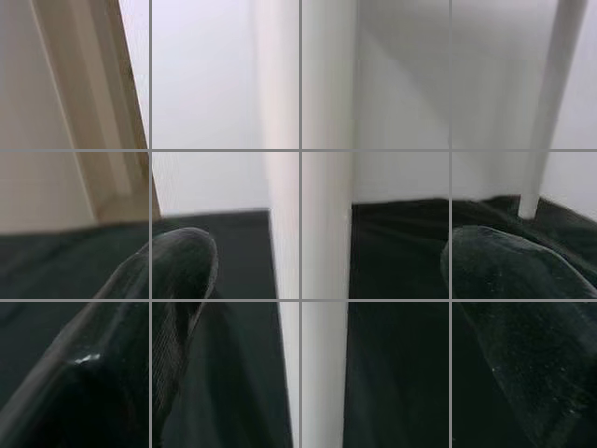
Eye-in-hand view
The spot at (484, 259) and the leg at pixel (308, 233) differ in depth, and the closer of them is the spot at (484, 259).
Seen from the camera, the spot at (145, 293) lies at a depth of 7 cm.
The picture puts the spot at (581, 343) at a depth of 6 cm.
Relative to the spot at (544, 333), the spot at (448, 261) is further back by 3 cm.
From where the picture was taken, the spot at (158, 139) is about 59 cm away.
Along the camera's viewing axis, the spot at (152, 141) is 59 cm out.
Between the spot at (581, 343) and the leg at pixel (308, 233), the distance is 10 cm.
